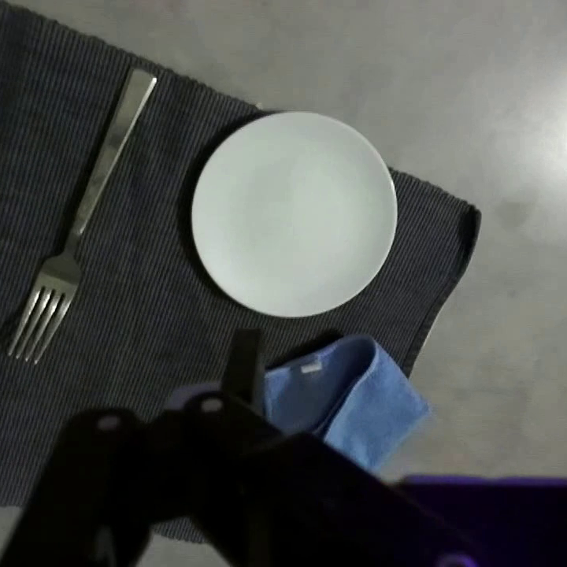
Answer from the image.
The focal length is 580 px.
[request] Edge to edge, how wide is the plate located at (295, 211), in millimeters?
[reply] It measures about 140 mm.
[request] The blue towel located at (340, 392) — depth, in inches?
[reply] Looks like 16.4 in.
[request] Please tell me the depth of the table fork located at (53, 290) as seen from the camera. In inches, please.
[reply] Looks like 15.2 in.
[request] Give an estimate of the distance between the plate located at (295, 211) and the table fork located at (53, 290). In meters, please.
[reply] roughly 0.170 m
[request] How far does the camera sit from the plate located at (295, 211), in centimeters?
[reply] Somewhere near 39.6 cm.
